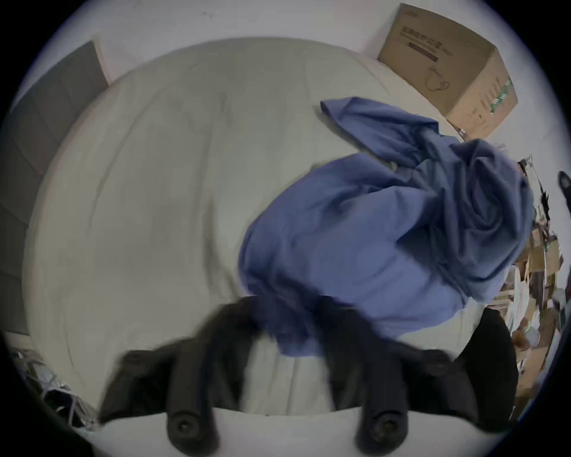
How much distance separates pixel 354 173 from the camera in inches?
5.31

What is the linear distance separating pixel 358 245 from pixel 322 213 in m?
0.036

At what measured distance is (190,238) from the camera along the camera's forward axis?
0.376 ft

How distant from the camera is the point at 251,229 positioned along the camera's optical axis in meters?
0.119

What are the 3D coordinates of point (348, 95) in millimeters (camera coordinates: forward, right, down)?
(218, 107, -229)

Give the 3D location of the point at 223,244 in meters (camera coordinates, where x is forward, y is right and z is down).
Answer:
(0.116, -0.045, 0.011)

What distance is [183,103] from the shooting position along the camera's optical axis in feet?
0.577

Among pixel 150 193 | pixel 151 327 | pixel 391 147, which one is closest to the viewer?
pixel 151 327

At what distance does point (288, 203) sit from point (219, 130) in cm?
11.9

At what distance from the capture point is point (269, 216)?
0.120 m

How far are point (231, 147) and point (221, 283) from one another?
124 mm

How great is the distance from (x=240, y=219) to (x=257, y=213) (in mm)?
13

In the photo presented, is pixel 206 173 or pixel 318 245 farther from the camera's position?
pixel 206 173

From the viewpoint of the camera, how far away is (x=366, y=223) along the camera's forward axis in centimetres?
11.6

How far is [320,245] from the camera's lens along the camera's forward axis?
0.111 metres

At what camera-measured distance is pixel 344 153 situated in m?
0.159

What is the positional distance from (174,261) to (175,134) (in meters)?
0.149

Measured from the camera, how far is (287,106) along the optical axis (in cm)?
18.1

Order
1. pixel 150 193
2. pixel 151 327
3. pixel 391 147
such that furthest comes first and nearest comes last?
pixel 391 147 > pixel 150 193 > pixel 151 327

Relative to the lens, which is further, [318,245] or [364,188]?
[364,188]

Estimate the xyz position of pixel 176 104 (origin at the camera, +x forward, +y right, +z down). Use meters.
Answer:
(0.175, -0.165, -0.189)

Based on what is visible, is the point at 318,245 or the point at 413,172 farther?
the point at 413,172

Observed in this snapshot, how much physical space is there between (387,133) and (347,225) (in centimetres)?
15.4
